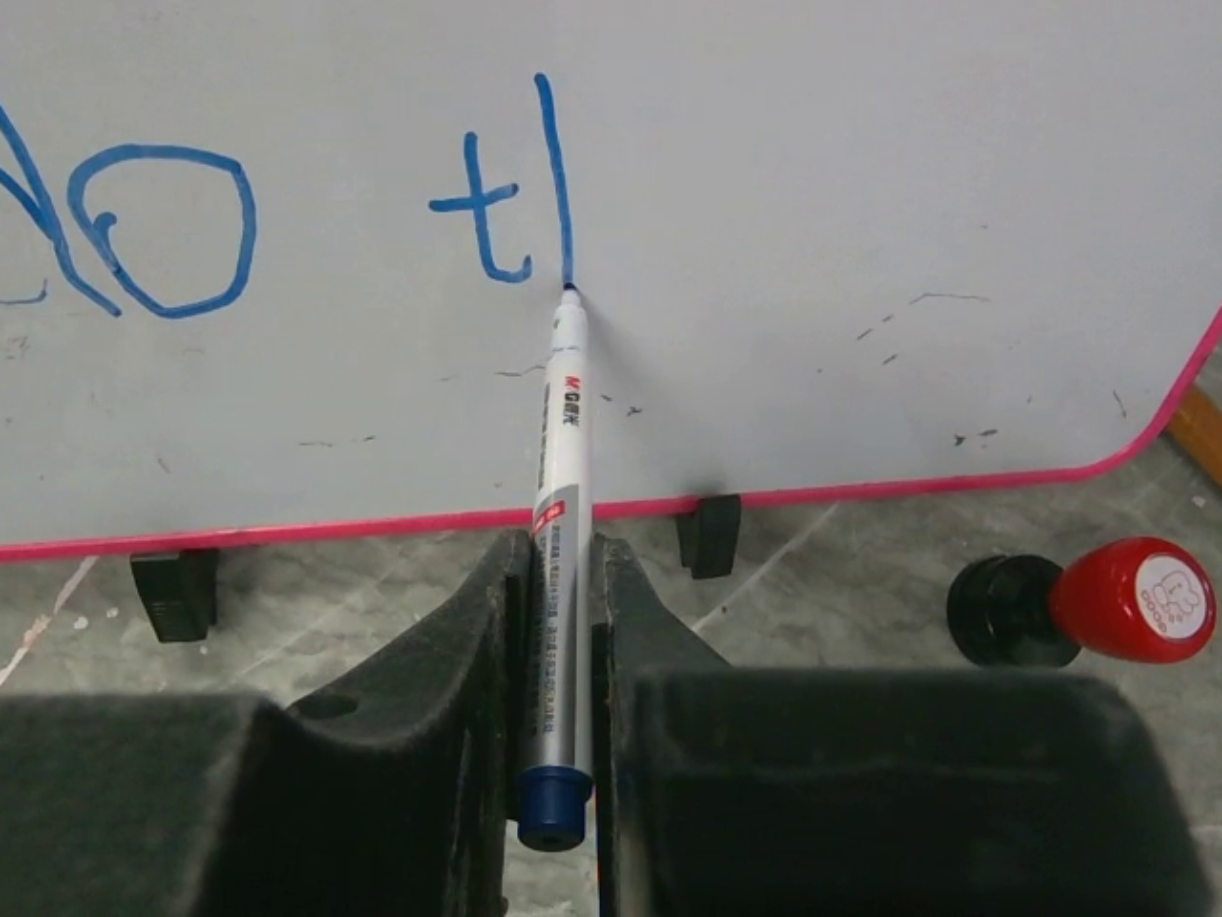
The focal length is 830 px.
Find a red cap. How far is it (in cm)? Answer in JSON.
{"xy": [1135, 597], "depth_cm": 22.4}
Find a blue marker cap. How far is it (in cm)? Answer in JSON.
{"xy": [554, 788], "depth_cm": 10.2}
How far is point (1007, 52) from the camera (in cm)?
18.6
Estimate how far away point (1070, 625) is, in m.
0.247
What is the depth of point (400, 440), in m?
0.225
